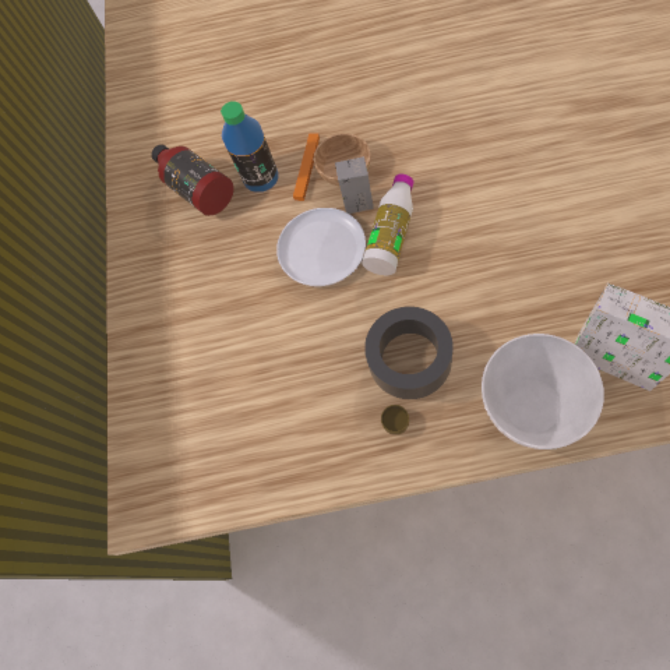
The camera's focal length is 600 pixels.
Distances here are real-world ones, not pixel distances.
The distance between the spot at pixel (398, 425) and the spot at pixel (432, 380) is 0.078m.
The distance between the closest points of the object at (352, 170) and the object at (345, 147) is 0.009m.
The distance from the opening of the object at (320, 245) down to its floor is 0.012m.
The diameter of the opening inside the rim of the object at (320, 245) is 0.128m.
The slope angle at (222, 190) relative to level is 90°.
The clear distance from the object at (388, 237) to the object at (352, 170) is 0.014m.
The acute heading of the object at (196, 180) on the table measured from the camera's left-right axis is 43°.
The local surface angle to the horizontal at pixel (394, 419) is 1°.
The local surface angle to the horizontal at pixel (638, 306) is 0°.
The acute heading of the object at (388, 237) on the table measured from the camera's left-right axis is 74°.
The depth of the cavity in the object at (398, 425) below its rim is 0.014m.
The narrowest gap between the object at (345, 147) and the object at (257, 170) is 0.062m.
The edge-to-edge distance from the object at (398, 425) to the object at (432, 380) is 0.014m.
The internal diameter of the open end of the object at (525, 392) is 0.137m.
